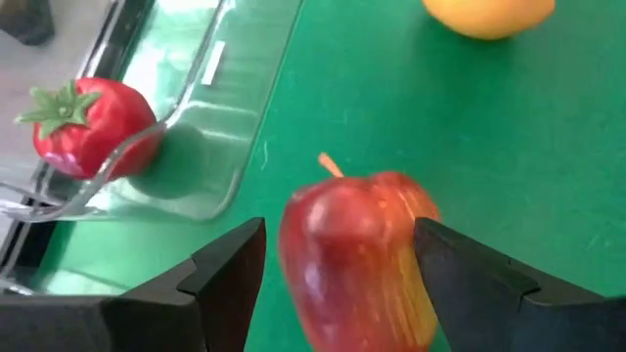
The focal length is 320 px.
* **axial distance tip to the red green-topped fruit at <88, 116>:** 9.0 centimeters
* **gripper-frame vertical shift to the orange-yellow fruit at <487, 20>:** up 7.8 centimeters
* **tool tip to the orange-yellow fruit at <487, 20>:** 14.4 centimeters
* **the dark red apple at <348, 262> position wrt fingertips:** right 0.2 centimeters; down 1.3 centimeters; forward 0.2 centimeters
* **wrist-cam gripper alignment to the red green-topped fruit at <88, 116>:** left 14.5 centimeters; up 2.6 centimeters
